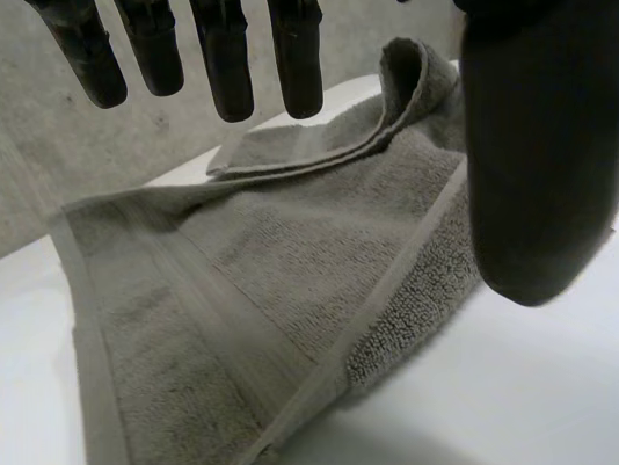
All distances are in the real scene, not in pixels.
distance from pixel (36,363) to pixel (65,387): 5.4 cm
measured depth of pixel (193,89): 74.0 cm
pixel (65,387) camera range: 29.8 cm
